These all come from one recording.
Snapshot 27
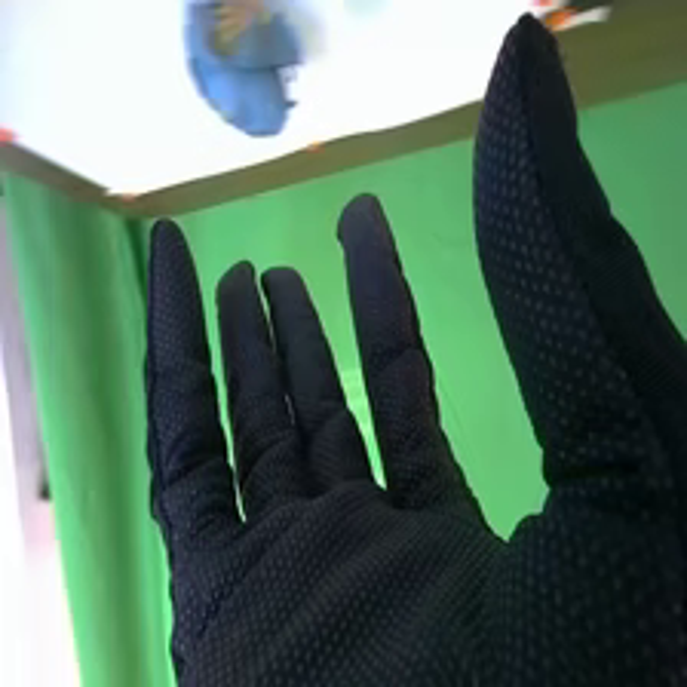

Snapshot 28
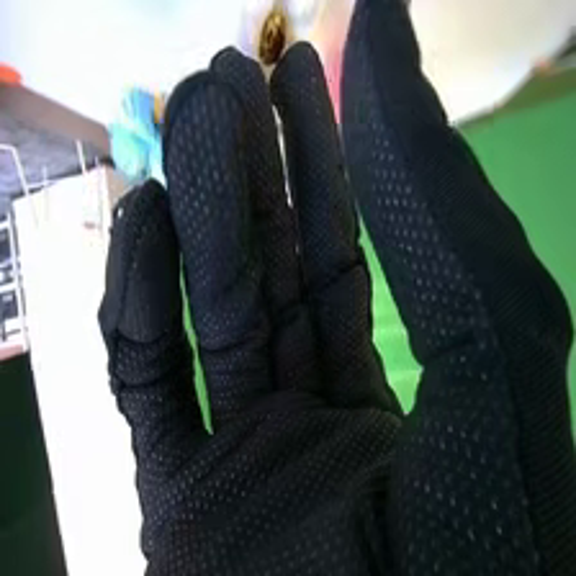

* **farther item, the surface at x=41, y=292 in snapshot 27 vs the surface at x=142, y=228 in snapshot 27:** surface at x=142, y=228 in snapshot 27
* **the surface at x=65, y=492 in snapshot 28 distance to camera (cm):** 239.6
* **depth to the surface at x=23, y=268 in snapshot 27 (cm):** 68.7
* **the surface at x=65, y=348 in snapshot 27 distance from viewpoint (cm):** 72.4
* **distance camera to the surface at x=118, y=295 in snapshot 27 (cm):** 78.7
